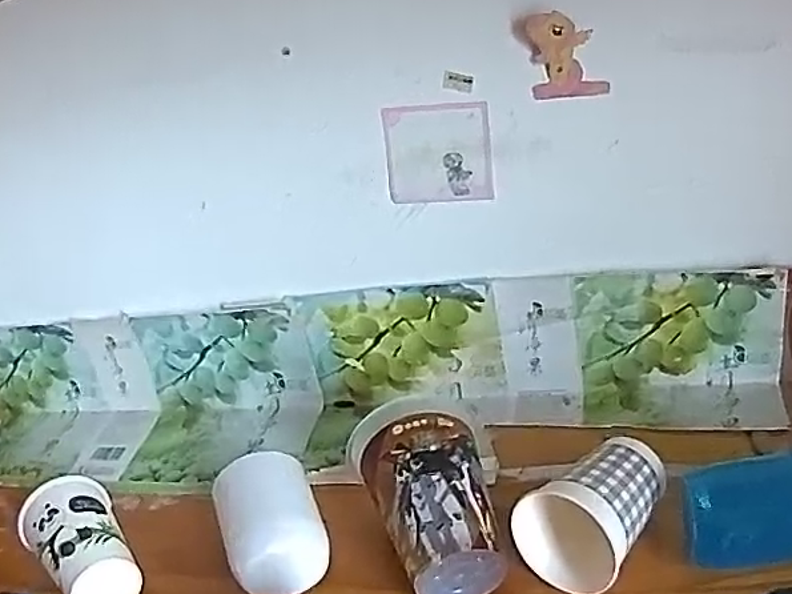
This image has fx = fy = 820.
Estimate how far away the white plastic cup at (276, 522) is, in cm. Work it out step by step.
True size ~ 6.3 cm
Endpoints: (223, 540), (317, 509)
Size in the image = sqrt((317 - 223)**2 + (540 - 509)**2) = 99 px
Depth = focal length * true size / size in the image = 820 * 6.3 / 99 = 52.2 cm
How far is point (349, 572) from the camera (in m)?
0.52
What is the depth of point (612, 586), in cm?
47.1
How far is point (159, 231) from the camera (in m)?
0.62
